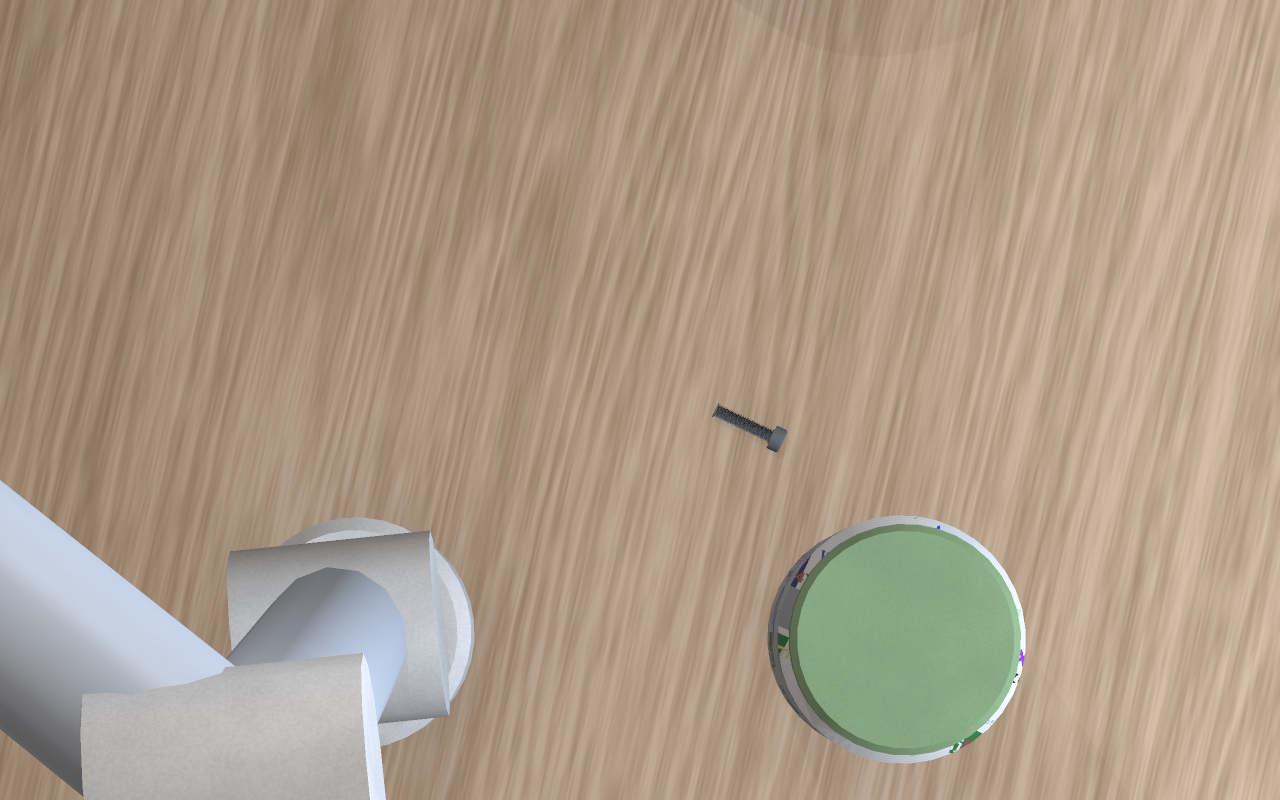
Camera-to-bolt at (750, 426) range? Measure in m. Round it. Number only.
1.4

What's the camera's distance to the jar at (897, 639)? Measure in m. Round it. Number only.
1.3

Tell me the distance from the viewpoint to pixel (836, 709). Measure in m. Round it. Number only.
1.3

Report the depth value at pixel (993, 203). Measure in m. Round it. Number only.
1.4

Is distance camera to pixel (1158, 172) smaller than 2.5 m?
Yes.

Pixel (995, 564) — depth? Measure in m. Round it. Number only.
1.3

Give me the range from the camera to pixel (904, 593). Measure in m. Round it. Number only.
1.3

